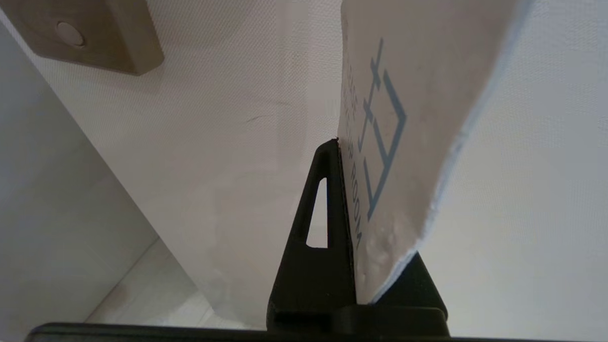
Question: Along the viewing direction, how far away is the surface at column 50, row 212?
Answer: Along the camera's viewing axis, the surface at column 50, row 212 is 64.8 cm out.

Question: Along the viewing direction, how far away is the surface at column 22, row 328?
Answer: Along the camera's viewing axis, the surface at column 22, row 328 is 68.5 cm out.

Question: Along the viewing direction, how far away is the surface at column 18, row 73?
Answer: Along the camera's viewing axis, the surface at column 18, row 73 is 50.3 cm out.

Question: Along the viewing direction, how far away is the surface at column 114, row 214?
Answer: Along the camera's viewing axis, the surface at column 114, row 214 is 80.3 cm out.

